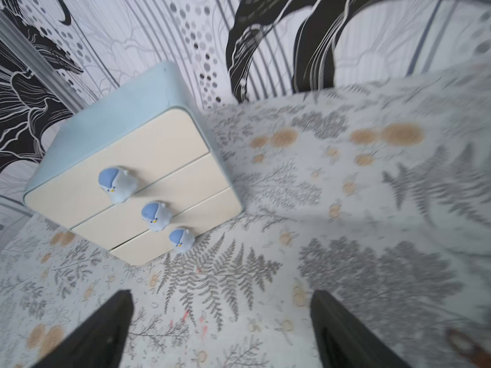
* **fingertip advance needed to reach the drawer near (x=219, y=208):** 0.155 m
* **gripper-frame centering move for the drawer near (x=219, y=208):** left: 0.005 m, down: 0.053 m
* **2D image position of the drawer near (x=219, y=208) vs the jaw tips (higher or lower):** higher
